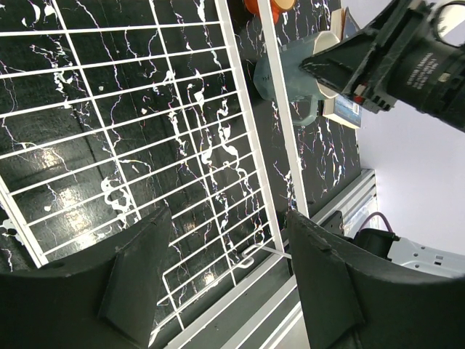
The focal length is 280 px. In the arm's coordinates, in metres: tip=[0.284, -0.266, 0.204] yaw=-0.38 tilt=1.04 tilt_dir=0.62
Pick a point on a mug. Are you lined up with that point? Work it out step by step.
Mug: pixel (302, 86)
Going straight down, the gripper lands at: (102, 186)
Gap right in the picture ≈ 0.209 m
Gap up in the picture ≈ 0.123 m
Picture right, in the arm's axes = (cos(yaw), sin(yaw)) = (cos(-0.38), sin(-0.38)) = (0.929, -0.371)
Picture up, in the arm's axes = (-sin(yaw), cos(yaw)) = (0.371, 0.929)
Move = gap right · picture right + gap up · picture up = 0.209 · (0.929, -0.371) + 0.123 · (0.371, 0.929) = (0.240, 0.037) m
Target = tip + move = (0.284, -0.266) + (0.240, 0.037) = (0.524, -0.229) m
Length of the move = √(0.240² + 0.037²) = 0.243 m
Lined up (within 0.02 m)? 0.243 ≥ 0.02, so no
